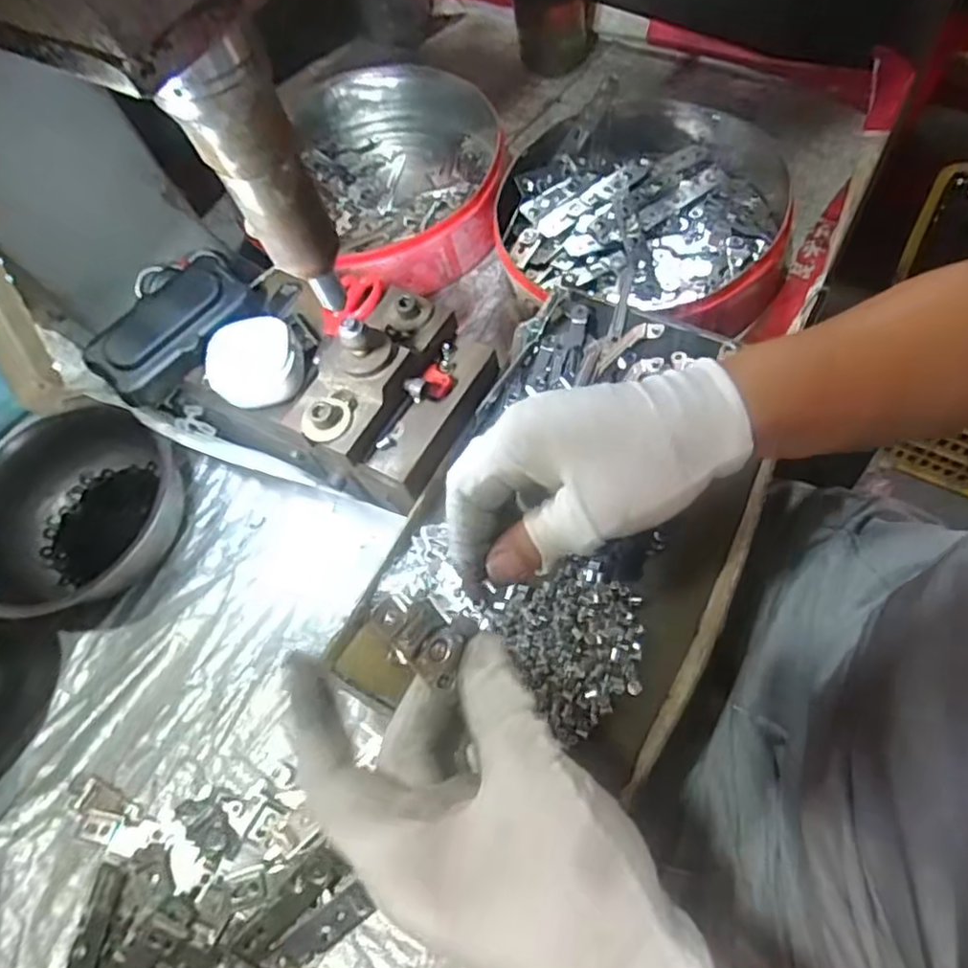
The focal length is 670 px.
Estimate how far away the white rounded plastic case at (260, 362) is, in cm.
42.4
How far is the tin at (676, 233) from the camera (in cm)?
58.3
